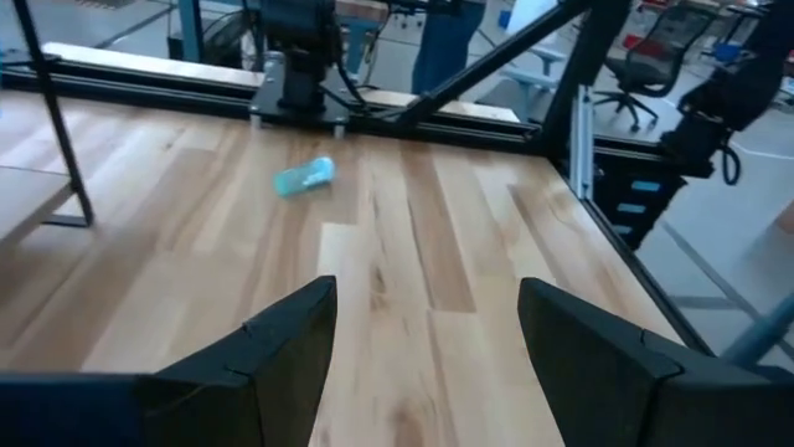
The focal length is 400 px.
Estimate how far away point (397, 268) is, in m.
0.353
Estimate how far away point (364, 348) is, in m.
0.283
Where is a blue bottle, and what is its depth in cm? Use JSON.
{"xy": [310, 175], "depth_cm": 41.8}
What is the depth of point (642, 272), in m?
0.410
